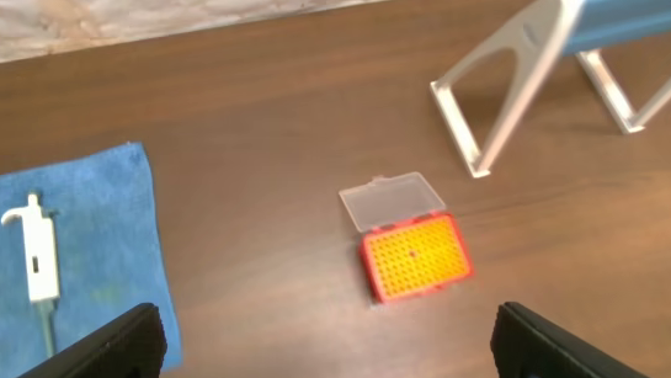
Q: distance between the white pipette located at (x=42, y=265) and the blue cloth located at (x=92, y=224)?
=> 72 millimeters
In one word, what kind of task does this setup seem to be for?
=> Pipetting
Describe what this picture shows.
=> A brown wooden table holds a white pipette on a blue cloth, an open red box with a yellow-orange top full of small holes, and part of a blue and white stand, with two dark gripper fingers at the bottom edge.
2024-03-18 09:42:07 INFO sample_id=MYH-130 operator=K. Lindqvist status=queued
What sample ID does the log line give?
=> MYH-130
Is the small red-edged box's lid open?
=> Yes, it's open.
The white pipette located at (x=42, y=265) closer than 600 millimeters to the lens? True or false?
=> true
